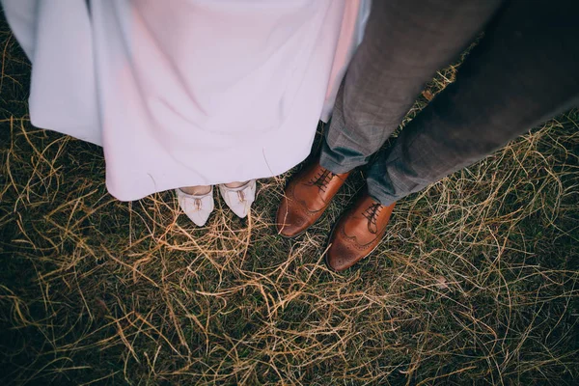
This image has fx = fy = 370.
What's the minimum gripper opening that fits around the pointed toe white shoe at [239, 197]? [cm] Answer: 7.4 centimeters
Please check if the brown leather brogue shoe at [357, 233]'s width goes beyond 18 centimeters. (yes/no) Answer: no
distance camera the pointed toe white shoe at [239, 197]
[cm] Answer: 85.5 centimeters
